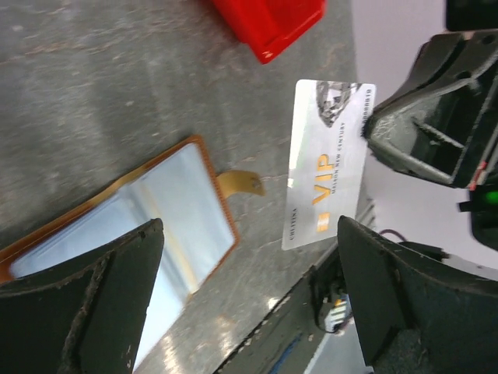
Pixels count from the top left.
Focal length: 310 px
Q: Relative to the photo, should the red bin located at (268, 25) be pushed down or up so it arrives at the grey-white card?
A: Down.
Q: To be at the grey-white card, must the red bin located at (268, 25) go farther from the camera or closer to it?
A: Closer.
Q: If you had to move the grey-white card by hand to line it up with the gripper, which sideways direction in the image would you move it?
A: Left.
Q: Seen in this image, does the gripper lie left or right of the red bin located at (268, 25)?
A: Left.
